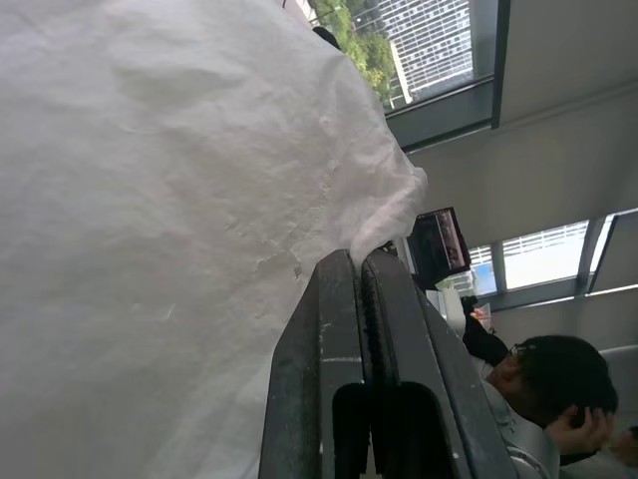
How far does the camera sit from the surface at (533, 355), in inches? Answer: It's about 36 inches away.
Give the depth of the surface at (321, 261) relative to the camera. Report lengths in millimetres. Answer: It's roughly 84 millimetres from the lens.
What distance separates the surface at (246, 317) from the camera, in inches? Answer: Somewhere near 4 inches.
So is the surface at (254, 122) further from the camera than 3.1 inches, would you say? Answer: Yes.
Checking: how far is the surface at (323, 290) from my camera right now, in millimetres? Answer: 75 millimetres, roughly.
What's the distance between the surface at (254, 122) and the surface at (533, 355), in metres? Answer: I get 1.01 metres.
